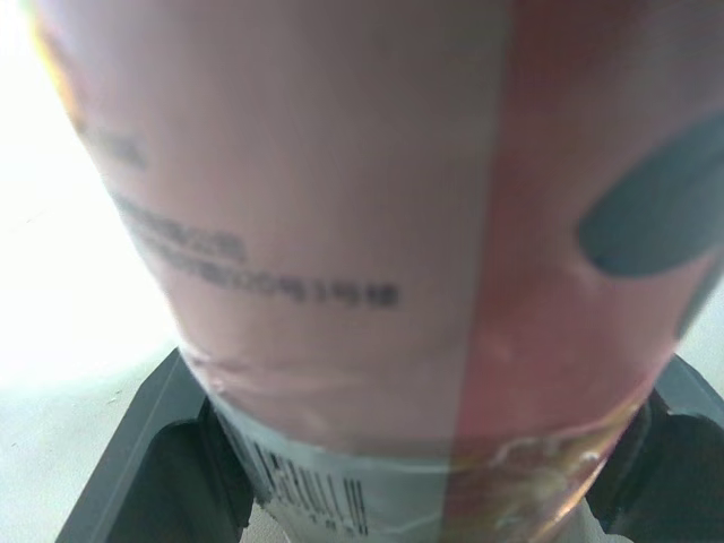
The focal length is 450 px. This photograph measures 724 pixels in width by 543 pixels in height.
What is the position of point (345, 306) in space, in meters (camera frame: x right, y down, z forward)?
(-0.002, 0.004, 0.046)

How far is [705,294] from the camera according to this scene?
76mm

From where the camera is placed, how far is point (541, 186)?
41 millimetres

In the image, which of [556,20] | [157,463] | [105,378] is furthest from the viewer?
[105,378]

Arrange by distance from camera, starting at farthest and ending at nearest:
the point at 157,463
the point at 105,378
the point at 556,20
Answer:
the point at 105,378, the point at 157,463, the point at 556,20

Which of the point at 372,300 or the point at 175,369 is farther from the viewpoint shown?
the point at 175,369

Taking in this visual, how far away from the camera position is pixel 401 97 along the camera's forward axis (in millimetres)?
39

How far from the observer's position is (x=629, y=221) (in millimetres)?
46

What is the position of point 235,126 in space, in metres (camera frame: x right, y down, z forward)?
(-0.012, -0.014, 0.041)

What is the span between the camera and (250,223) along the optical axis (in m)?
0.045

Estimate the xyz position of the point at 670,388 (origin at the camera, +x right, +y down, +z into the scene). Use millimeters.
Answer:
(43, 16, 61)

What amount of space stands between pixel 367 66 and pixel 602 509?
7.1 centimetres

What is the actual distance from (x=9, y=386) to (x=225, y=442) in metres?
0.083

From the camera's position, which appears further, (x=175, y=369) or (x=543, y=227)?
(x=175, y=369)

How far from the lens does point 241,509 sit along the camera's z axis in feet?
0.230

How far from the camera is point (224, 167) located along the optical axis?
0.142ft

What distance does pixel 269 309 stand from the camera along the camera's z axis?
0.161ft

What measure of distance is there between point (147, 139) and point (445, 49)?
30mm

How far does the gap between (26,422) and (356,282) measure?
4.08 inches

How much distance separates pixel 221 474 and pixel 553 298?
0.173 feet

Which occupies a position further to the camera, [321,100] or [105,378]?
[105,378]

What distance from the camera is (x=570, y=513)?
67 millimetres

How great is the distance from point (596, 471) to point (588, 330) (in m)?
0.028
